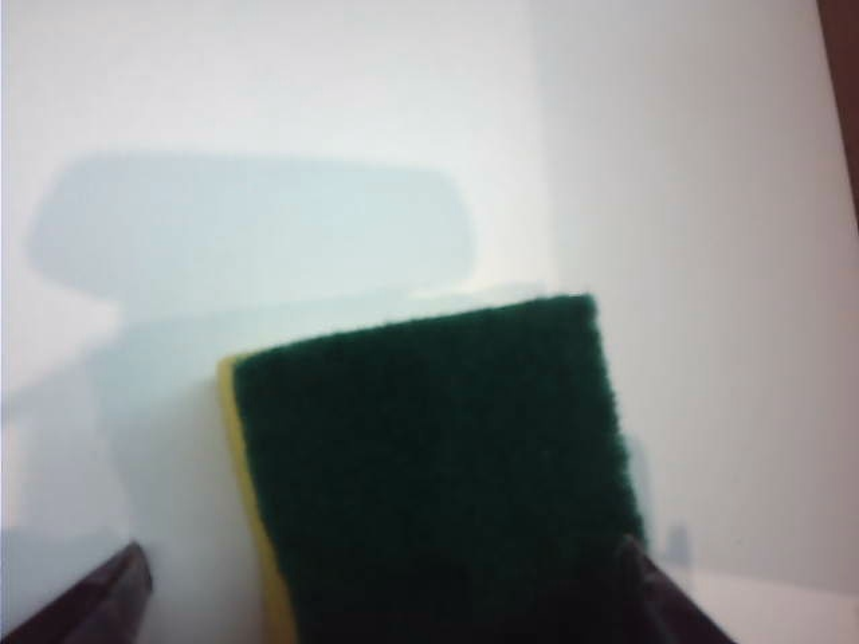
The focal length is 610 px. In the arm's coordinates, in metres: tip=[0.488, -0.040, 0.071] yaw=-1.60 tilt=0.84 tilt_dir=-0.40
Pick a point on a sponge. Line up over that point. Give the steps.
Sponge: at (430, 470)
Spot straight below the gripper: (381, 567)
Offset right in the image ≈ 0.007 m
Offset up in the image ≈ 0.015 m
Image right, in the arm's axes = (cos(yaw), sin(yaw)) = (cos(-1.60), sin(-1.60)) = (-0.029, -1.000)
Image up, in the arm's axes = (-sin(yaw), cos(yaw)) = (1.000, -0.029)
Move = offset right * image right + offset up * image up = 0.007 * (-0.029, -1.000) + 0.015 * (1.000, -0.029) = (0.015, -0.007) m
New position = tip + move = (0.488, -0.040) + (0.015, -0.007) = (0.503, -0.047) m
Distance to move = sqrt(0.015^2 + (-0.007)^2) = 0.017 m
Lined up already (within 0.02 m)? 0.017 < 0.02, so yes
